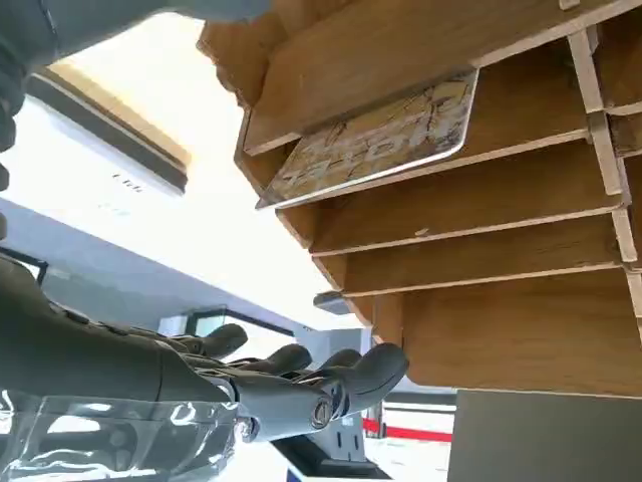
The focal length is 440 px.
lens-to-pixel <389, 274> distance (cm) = 18
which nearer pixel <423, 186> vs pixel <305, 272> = pixel <423, 186>
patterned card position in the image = <380, 141>
